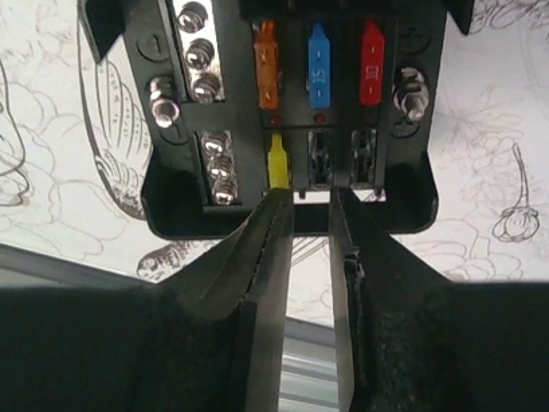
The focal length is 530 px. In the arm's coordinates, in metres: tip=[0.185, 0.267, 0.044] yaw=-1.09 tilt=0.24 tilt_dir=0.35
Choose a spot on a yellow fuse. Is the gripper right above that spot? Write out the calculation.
Yellow fuse: pixel (277, 159)
Going straight down, the gripper lands at: (298, 171)
Gap right in the picture ≈ -0.006 m
Gap up in the picture ≈ 0.009 m
Picture right, in the arm's axes = (cos(yaw), sin(yaw)) = (cos(-1.09), sin(-1.09)) = (0.462, -0.887)
Picture up, in the arm's axes = (-sin(yaw), cos(yaw)) = (0.887, 0.462)
Move = gap right * picture right + gap up * picture up = -0.006 * (0.462, -0.887) + 0.009 * (0.887, 0.462) = (0.005, 0.009) m
Target = tip + move = (0.185, 0.267) + (0.005, 0.009) = (0.190, 0.276) m
Length of the move = sqrt(0.005^2 + 0.009^2) = 0.010 m
Lined up (within 0.02 m)? 0.010 < 0.02, so yes
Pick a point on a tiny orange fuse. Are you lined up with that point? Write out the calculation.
Tiny orange fuse: pixel (265, 43)
Going straight down, the gripper lands at: (298, 171)
Gap right in the picture ≈ -0.006 m
Gap up in the picture ≈ 0.046 m
Picture right, in the arm's axes = (cos(yaw), sin(yaw)) = (cos(-1.09), sin(-1.09)) = (0.462, -0.887)
Picture up, in the arm's axes = (-sin(yaw), cos(yaw)) = (0.887, 0.462)
Move = gap right * picture right + gap up * picture up = -0.006 * (0.462, -0.887) + 0.046 * (0.887, 0.462) = (0.038, 0.027) m
Target = tip + move = (0.185, 0.267) + (0.038, 0.027) = (0.223, 0.294) m
Length of the move = sqrt(0.038^2 + 0.027^2) = 0.047 m
Lined up (within 0.02 m)? 0.047 >= 0.02, so no
